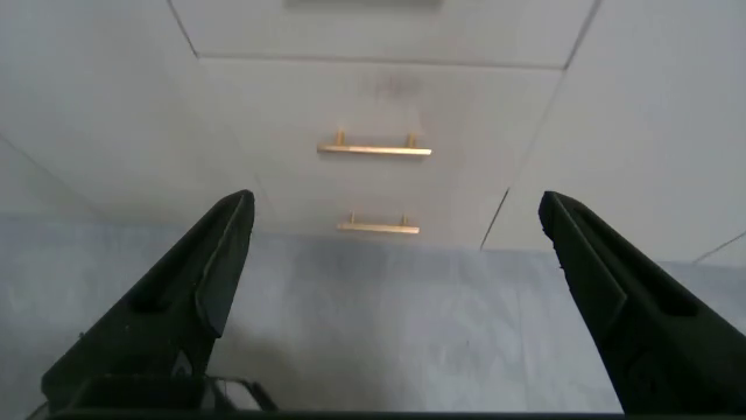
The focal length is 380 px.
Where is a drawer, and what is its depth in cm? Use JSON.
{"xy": [516, 33], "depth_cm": 36.1}
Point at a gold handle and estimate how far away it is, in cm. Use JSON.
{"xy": [345, 226], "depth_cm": 72.0}
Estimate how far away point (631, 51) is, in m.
0.365
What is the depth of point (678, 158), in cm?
48.9
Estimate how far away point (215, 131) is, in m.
0.526
